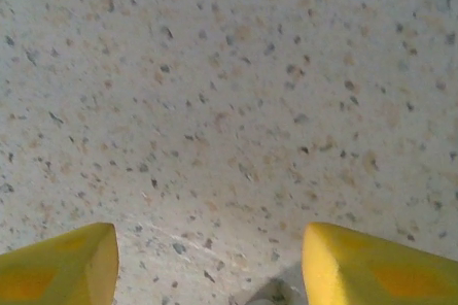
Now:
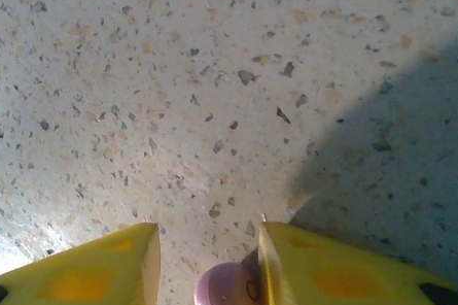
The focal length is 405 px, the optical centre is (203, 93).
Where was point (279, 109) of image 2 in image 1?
[206, 272]
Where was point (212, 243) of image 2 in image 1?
out of view
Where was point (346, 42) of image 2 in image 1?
[244, 225]
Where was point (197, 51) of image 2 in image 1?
[140, 228]
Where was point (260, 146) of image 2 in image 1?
[196, 300]
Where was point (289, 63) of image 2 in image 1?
[208, 239]
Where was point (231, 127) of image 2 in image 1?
[172, 286]
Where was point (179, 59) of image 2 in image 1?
[127, 234]
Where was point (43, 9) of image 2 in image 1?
[10, 191]
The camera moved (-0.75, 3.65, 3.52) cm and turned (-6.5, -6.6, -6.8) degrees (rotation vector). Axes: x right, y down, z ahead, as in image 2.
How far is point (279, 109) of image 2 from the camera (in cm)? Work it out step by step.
Match in image 1: (206, 272)
Lens distortion: small
With the camera's turn undone = (206, 272) rotated by (6.5, 6.6, 6.8) degrees = (234, 222)
Disparity in y = 222 - 109 = 113 px
Pixels from centre = 222 - 93 = 129 px
Depth = (focal length × move down - pixels from centre × move ahead) / disparity = (405 × 3.65 - 129 × 3.52) / 113 = (1478.25 - 454.08) / 113 = 1024.17 / 113 = 9.1 cm
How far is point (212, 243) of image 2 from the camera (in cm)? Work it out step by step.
Match in image 1: out of view, so can't triangulate
Depth ≈ 10.1 cm
